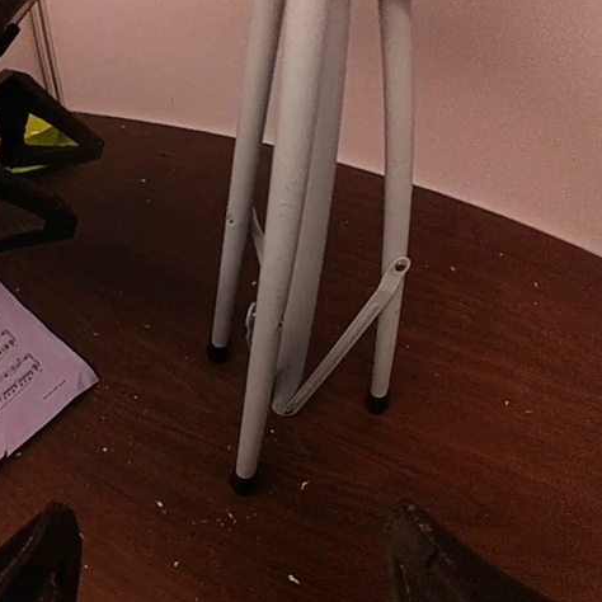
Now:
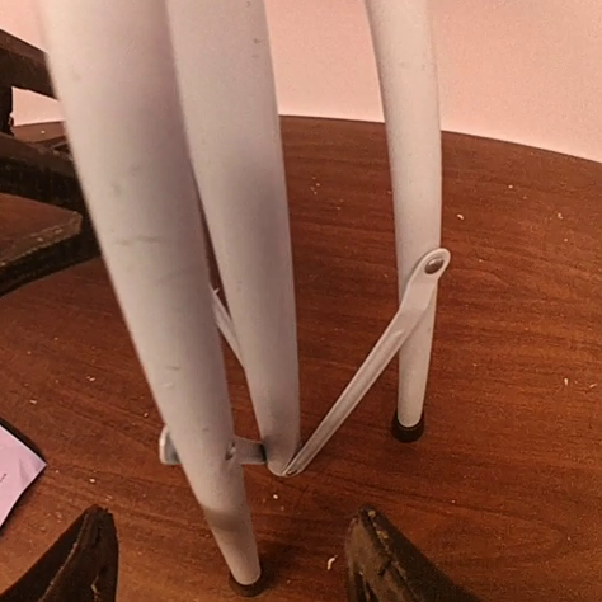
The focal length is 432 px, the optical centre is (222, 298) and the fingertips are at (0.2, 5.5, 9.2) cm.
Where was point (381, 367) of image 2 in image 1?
[361, 330]
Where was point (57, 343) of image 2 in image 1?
[122, 295]
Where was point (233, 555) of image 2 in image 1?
[243, 447]
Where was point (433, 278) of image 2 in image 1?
[400, 275]
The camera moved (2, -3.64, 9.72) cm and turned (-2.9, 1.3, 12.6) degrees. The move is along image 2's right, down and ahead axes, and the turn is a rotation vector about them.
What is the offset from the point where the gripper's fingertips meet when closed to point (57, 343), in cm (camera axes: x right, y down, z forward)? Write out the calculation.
Match in image 1: (122, 295)
Lens distortion: too large to triangulate
Depth ~ 32.0 cm
Right of the camera ~ -12.9 cm
Down from the camera ~ 3.5 cm
Offset = (right, down, depth) - fingertips = (-12.9, 3.5, 32.0) - (0.2, 5.5, 9.2) = (-13.1, -2.0, 22.8) cm
If I closed now, would that point be between the fingertips? no
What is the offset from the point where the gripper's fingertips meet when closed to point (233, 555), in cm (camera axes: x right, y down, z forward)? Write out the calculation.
Match in image 1: (243, 447)
Lens distortion: too large to triangulate
Depth ~ 13.7 cm
Right of the camera ~ 0.4 cm
Down from the camera ~ 9.3 cm
Offset = (right, down, depth) - fingertips = (0.4, 9.3, 13.7) - (0.2, 5.5, 9.2) = (0.2, 3.8, 4.5) cm
If I closed now, would that point be between the fingertips? no
